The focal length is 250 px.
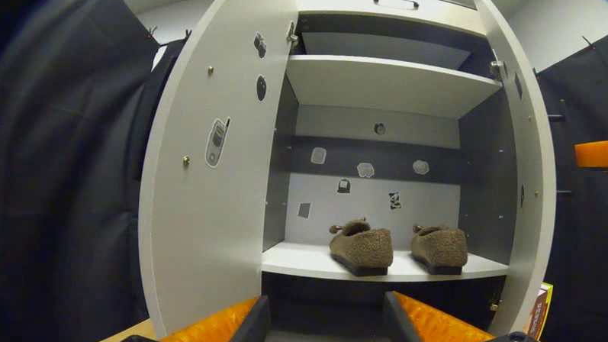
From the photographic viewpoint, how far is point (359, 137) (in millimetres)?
714

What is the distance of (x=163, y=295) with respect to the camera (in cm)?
14.5

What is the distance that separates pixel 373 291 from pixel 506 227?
1.346 ft

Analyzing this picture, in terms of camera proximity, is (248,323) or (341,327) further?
(341,327)

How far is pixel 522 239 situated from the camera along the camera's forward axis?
294 mm

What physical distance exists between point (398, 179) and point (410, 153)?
0.335 feet

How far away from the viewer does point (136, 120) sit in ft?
2.732

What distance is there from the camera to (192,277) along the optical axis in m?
0.190

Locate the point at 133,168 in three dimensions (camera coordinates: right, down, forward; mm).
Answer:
(-684, -26, 806)

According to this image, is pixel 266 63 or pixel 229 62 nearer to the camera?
pixel 229 62

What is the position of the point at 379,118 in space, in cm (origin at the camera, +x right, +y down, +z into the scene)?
(23.0, -18.7, 71.4)

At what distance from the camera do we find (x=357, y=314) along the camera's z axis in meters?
0.506

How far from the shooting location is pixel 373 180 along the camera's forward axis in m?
0.691

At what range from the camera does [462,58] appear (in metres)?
0.538

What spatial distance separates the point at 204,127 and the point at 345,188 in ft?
1.769

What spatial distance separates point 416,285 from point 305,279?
321mm
